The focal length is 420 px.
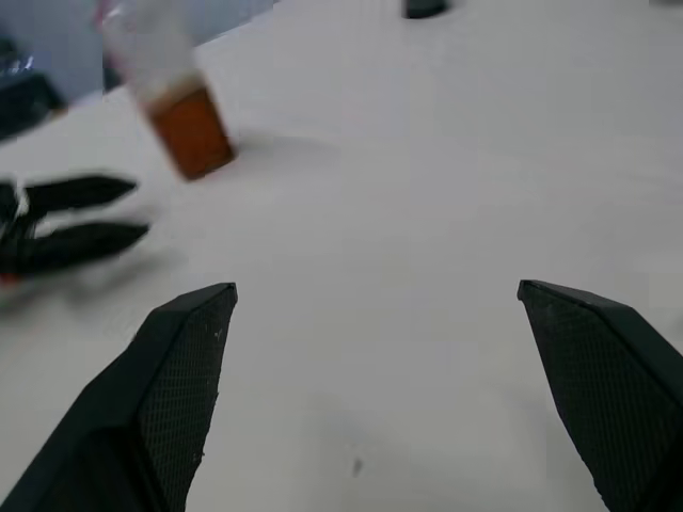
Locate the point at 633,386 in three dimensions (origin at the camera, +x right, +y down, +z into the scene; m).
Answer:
(0.045, 0.020, 0.064)

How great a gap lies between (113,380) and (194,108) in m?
0.315

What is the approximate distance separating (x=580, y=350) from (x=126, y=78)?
1.078ft

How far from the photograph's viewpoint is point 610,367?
69 millimetres

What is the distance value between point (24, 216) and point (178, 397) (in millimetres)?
291

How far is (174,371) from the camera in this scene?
0.066 meters

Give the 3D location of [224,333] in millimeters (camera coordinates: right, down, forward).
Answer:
(-25, 17, 94)

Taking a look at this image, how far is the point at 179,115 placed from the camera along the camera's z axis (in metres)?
0.329

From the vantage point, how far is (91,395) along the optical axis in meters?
0.059

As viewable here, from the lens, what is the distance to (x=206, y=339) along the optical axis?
0.266ft

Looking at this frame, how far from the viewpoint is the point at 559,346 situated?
0.085 meters

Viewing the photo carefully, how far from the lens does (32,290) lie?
0.309 m

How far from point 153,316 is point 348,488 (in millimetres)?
95

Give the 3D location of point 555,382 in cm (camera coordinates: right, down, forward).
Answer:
(4.5, 2.6, 8.6)

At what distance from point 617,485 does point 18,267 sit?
304mm

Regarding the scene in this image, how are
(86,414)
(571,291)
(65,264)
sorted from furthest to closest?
(65,264) → (571,291) → (86,414)

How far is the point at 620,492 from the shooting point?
0.217ft

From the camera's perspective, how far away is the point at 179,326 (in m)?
0.071

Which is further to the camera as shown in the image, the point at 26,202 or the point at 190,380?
the point at 26,202

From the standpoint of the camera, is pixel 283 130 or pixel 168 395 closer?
pixel 168 395

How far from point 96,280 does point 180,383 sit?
273 millimetres

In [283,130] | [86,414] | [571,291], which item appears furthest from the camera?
[283,130]

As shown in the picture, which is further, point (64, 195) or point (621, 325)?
point (64, 195)
